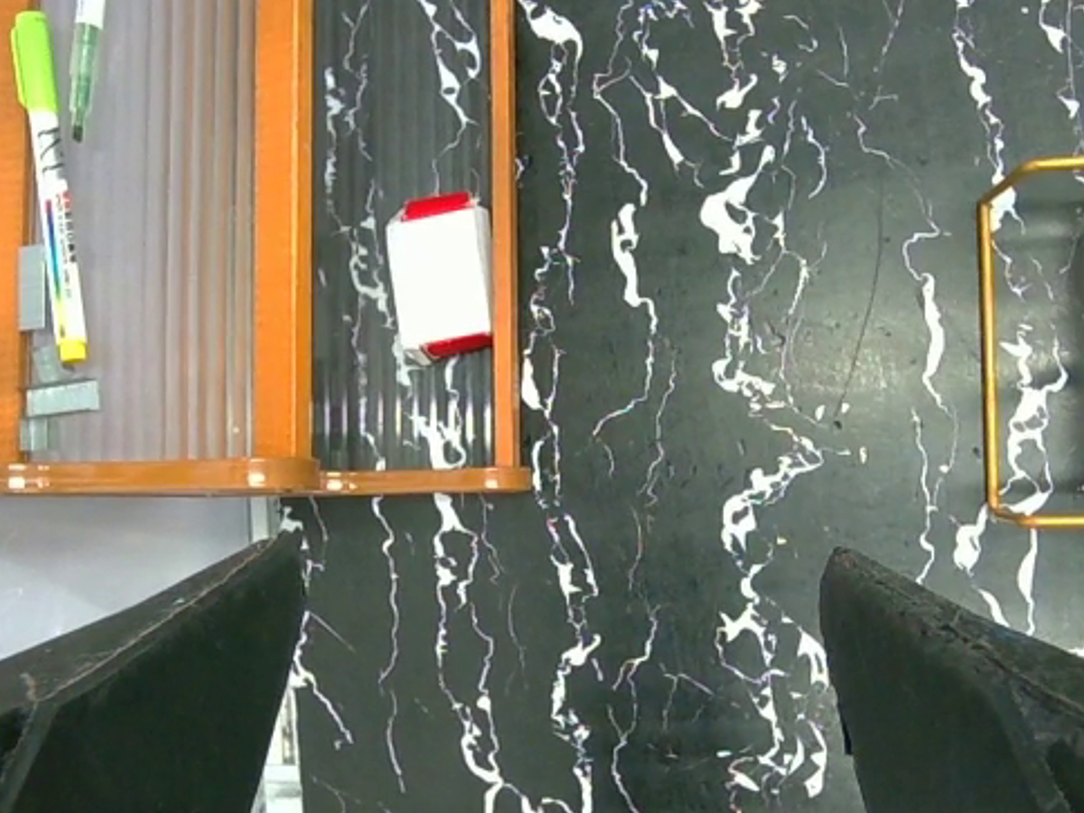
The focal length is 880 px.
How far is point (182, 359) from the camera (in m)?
0.33
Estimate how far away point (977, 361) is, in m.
0.41
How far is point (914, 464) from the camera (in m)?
0.41
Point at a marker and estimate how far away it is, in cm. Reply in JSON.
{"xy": [32, 27], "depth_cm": 34.0}
